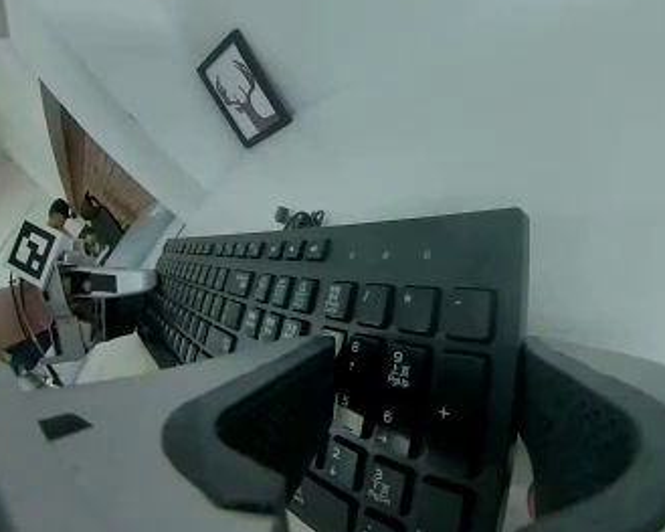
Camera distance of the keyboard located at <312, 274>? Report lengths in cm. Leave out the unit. 15.0
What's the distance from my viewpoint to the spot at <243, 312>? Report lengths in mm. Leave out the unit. 183
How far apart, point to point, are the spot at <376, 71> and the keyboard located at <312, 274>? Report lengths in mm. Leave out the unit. 396
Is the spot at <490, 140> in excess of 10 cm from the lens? yes
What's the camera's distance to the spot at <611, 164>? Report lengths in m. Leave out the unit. 0.099
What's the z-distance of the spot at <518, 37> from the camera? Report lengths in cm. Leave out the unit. 20.5
